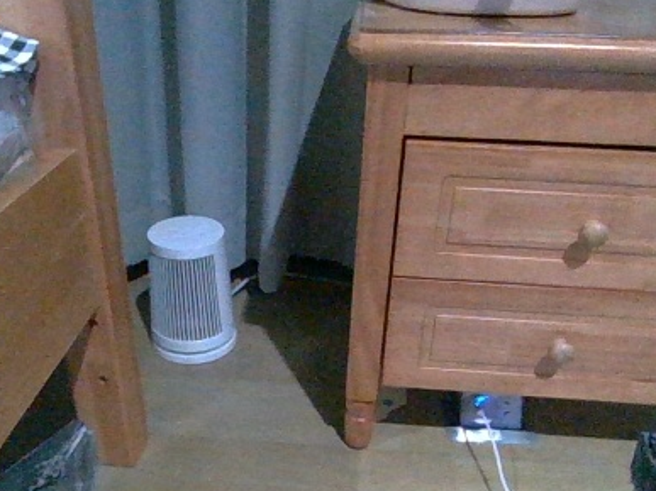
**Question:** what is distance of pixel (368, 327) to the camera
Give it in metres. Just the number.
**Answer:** 0.746

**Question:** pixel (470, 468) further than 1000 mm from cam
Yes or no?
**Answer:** no

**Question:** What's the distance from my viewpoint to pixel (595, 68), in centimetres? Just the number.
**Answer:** 59.5

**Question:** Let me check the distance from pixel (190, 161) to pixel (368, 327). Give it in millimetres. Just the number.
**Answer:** 404

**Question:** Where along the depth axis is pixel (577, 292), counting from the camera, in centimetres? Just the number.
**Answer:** 70.1

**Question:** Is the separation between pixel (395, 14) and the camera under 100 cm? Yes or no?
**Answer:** yes

